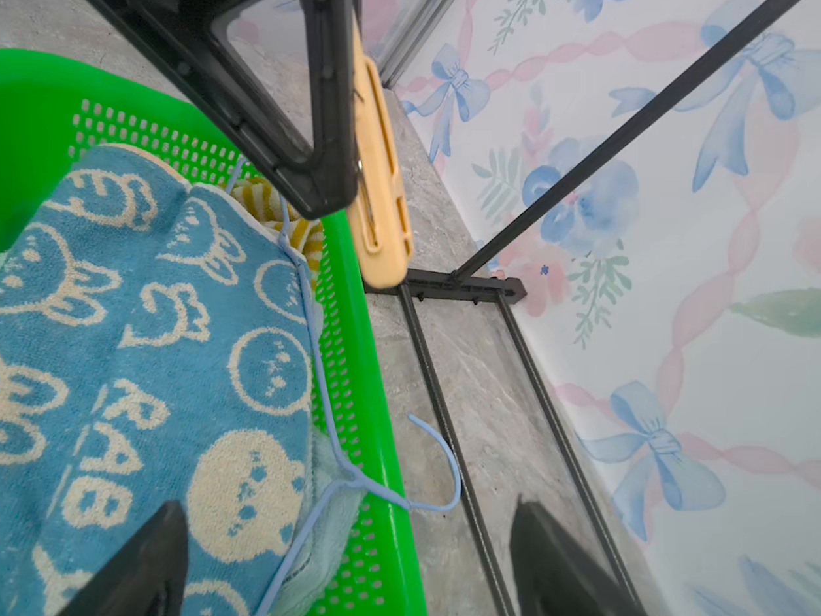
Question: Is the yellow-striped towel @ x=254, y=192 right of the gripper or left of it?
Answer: left

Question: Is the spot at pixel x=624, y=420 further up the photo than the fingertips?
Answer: yes

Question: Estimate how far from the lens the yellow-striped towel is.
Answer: approximately 34.7 cm

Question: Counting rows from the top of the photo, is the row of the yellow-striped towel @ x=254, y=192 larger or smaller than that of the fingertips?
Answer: smaller

